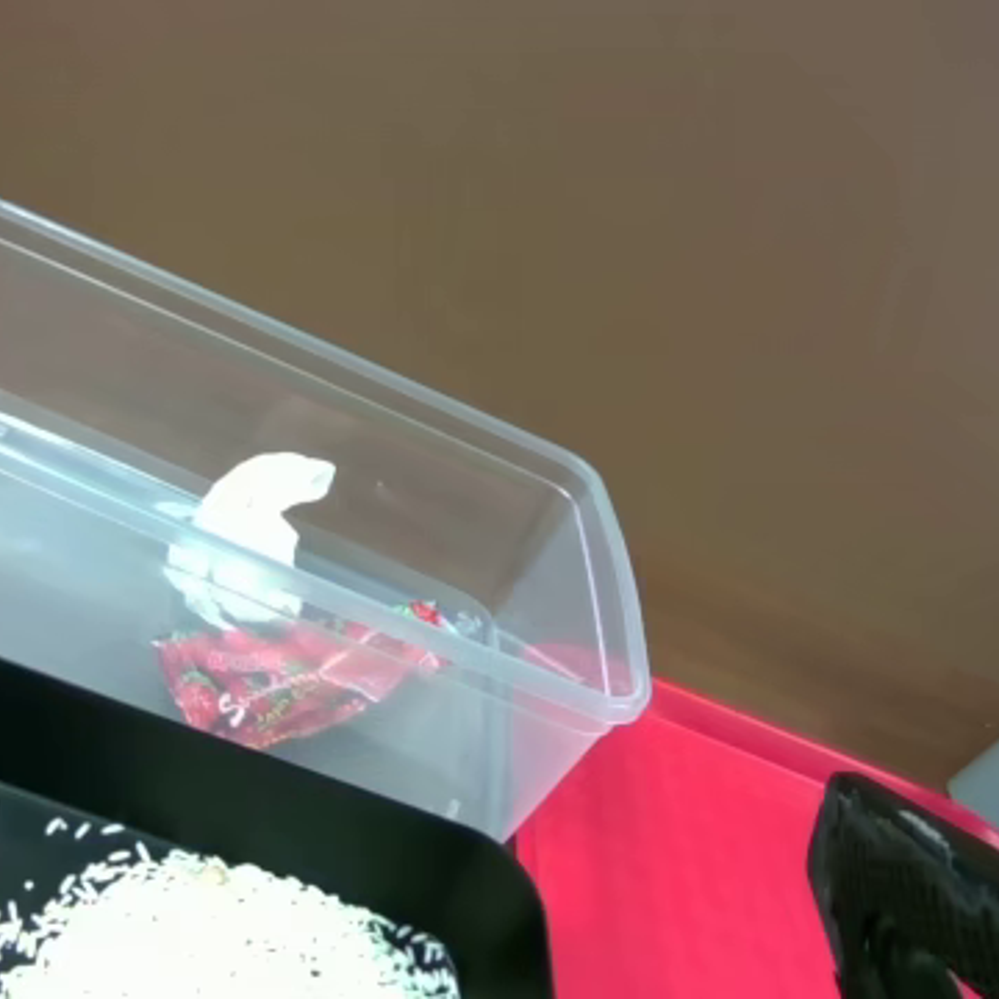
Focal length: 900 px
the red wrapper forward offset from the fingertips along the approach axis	15.2 centimetres.
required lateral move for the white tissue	Left.
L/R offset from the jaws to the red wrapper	3.2 centimetres left.
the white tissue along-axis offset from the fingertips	27.4 centimetres.
